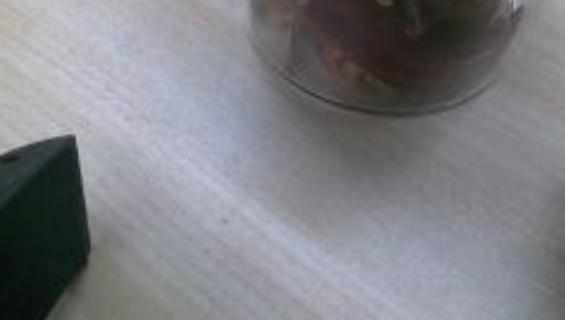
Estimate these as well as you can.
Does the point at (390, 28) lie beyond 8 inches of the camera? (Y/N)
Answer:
N.
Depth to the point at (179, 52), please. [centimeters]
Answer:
11.6
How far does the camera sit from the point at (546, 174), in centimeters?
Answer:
10.3
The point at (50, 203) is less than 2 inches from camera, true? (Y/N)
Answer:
N.
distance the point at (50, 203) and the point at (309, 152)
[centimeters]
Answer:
5.0
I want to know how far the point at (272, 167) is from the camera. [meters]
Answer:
0.105
